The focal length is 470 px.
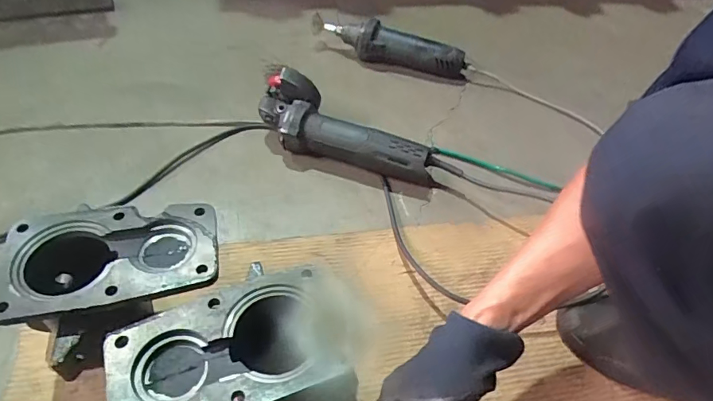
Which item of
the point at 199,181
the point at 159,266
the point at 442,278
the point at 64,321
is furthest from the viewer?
the point at 199,181

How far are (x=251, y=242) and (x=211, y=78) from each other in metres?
0.416

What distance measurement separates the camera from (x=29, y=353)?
49.4 cm

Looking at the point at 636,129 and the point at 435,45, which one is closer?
the point at 636,129

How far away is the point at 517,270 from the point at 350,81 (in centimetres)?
72.2

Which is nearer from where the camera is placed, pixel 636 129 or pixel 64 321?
pixel 636 129

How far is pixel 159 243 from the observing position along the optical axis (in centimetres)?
46.0

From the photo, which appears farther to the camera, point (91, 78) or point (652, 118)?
point (91, 78)

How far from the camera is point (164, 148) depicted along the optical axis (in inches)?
29.85

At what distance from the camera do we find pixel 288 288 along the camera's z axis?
1.407 feet

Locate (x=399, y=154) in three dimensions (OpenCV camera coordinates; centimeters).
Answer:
(6.2, -6.6, 67.5)

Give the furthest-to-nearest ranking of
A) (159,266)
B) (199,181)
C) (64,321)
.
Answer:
(199,181) > (159,266) > (64,321)

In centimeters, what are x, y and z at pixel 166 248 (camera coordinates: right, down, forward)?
(-18.4, 4.7, 45.7)

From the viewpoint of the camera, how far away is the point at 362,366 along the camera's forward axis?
1.691ft

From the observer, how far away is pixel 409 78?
898 mm

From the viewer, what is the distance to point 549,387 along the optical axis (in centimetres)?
51.7

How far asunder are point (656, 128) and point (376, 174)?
1.550 feet

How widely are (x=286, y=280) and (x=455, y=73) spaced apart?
2.006 feet

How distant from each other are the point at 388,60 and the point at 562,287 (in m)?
0.605

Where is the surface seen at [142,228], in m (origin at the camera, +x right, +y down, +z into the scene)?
(-0.208, 0.027, 0.457)

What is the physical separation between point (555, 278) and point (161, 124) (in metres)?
0.635

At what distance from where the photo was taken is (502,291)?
1.225 ft

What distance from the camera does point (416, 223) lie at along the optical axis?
2.176 feet
